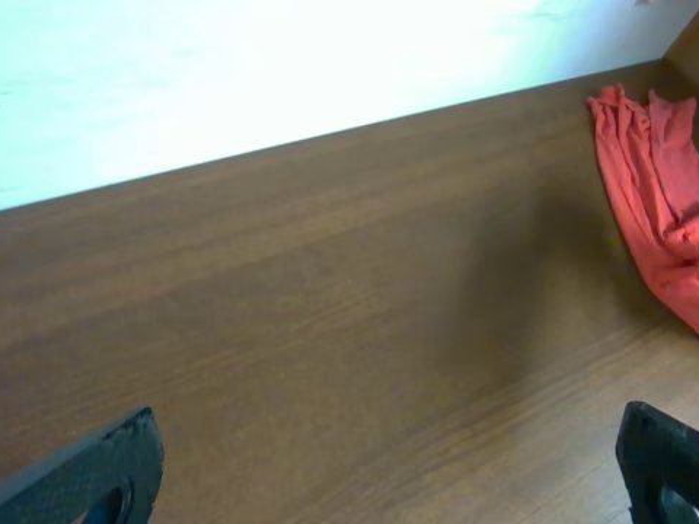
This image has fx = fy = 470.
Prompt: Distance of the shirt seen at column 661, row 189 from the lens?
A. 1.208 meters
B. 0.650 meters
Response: B. 0.650 meters

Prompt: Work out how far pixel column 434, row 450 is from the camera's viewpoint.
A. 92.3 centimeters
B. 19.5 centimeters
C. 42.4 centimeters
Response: C. 42.4 centimeters

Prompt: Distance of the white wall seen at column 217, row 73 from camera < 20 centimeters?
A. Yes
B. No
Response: B. No

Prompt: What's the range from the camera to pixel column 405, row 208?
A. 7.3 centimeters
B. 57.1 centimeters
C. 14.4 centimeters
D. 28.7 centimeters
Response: B. 57.1 centimeters

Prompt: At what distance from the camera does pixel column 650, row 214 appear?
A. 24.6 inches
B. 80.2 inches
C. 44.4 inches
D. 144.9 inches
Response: A. 24.6 inches

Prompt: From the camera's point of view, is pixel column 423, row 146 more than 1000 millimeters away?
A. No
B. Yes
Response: A. No

